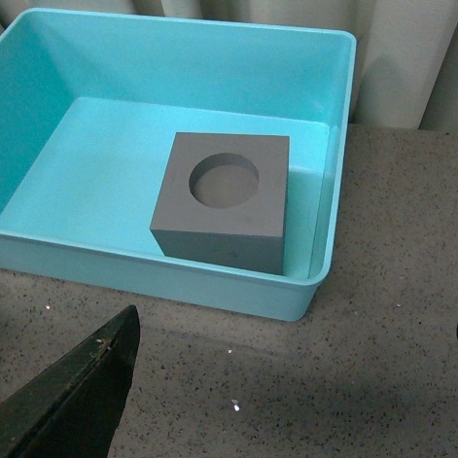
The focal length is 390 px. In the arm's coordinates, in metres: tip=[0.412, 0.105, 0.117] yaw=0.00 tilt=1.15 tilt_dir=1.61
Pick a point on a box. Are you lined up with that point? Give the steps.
Box: at (65, 118)
Spot straight below the gripper: (291, 433)
Gap right in the image: about -0.244 m
Gap up in the image: about 0.311 m
Image right, in the arm's axes = (cos(yaw), sin(yaw)) = (cos(0.00), sin(0.00)) = (1.000, 0.000)
Image up, in the arm's axes = (-sin(yaw), cos(yaw)) = (0.000, 1.000)
Move = gap right * image right + gap up * image up = -0.244 * (1.000, 0.000) + 0.311 * (0.000, 1.000) = (-0.244, 0.311) m
New position = tip + move = (0.412, 0.105) + (-0.244, 0.311) = (0.168, 0.416) m
Length of the move = sqrt((-0.244)^2 + 0.311^2) = 0.395 m
Lined up (within 0.02 m)? 0.395 >= 0.02, so no
